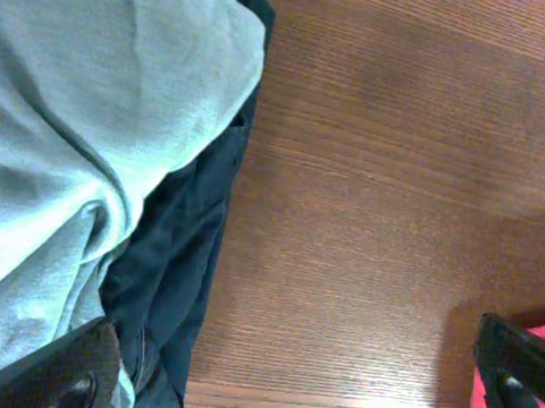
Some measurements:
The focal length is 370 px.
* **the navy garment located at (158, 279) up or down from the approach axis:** down
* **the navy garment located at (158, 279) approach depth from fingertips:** 5.1 cm
